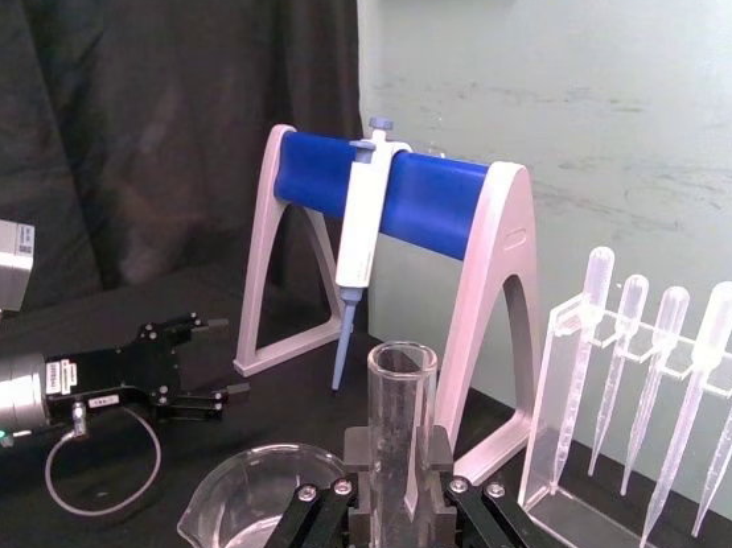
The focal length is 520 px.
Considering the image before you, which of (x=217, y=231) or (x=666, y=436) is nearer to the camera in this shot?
(x=666, y=436)

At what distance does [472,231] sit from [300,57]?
630mm

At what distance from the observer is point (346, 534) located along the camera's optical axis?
5.16 inches

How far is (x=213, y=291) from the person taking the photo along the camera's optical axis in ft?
2.610

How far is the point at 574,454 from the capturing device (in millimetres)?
481

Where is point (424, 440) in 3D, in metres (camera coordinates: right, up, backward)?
(0.016, -0.045, -0.140)

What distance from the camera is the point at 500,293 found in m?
0.876

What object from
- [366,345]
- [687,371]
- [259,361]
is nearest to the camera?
[687,371]

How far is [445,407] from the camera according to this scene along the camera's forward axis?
391mm

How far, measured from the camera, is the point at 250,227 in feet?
3.022

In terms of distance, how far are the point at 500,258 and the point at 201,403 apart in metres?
0.262

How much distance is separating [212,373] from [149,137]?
38.9 cm

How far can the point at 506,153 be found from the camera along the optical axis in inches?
31.12

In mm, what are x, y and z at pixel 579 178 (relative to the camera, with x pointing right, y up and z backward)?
(294, 131, -722)

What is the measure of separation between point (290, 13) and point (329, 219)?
1.195 ft

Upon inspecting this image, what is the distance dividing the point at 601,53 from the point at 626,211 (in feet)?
0.666

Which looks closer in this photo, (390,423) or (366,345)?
(390,423)

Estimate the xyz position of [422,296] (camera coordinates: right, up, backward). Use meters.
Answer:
(0.109, -0.044, -1.018)

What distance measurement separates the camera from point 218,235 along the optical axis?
35.12 inches

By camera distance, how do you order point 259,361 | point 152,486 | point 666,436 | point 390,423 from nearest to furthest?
point 390,423 → point 152,486 → point 259,361 → point 666,436

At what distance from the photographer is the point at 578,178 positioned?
2.374 feet

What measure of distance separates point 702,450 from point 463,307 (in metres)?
0.566

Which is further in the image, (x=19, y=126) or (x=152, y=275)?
(x=152, y=275)
